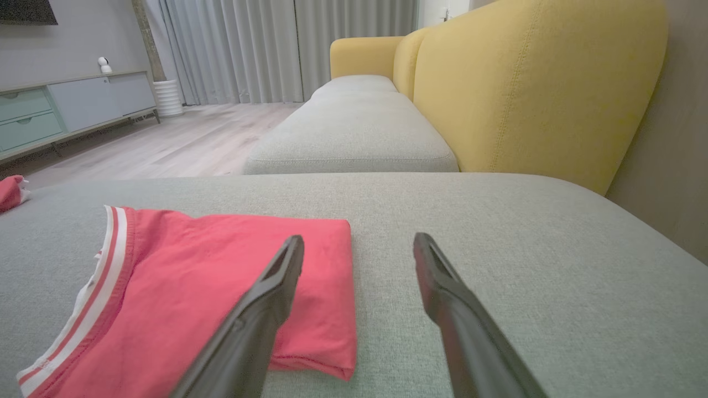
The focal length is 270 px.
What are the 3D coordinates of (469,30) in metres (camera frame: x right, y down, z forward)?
(0.310, -0.515, 0.721)

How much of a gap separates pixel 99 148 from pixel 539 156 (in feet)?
9.407

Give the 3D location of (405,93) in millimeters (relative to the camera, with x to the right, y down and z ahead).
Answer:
(316, -797, 1695)

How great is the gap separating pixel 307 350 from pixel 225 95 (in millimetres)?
4364

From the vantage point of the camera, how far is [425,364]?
7.21 inches

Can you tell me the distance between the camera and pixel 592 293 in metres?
0.229

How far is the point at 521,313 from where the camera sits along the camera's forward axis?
0.213 meters

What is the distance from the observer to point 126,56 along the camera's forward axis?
8.930 feet

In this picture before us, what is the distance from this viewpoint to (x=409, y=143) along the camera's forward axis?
69.9 centimetres

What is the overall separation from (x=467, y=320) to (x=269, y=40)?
13.609 ft

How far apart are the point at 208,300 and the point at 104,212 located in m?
0.314

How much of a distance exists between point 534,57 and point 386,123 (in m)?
0.407

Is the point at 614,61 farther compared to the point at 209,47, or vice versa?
the point at 209,47

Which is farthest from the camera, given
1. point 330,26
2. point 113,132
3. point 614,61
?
point 330,26

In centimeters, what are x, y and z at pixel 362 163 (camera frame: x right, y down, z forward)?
(1.8, -13.8, 66.2)

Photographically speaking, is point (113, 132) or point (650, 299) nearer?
point (650, 299)

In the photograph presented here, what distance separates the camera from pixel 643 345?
0.188 metres

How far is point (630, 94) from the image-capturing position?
0.495 m

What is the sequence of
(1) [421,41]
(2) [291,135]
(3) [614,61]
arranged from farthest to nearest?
(1) [421,41], (2) [291,135], (3) [614,61]

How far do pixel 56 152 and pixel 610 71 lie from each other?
3.183 metres

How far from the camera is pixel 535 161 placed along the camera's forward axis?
574mm

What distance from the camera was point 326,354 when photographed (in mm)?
166
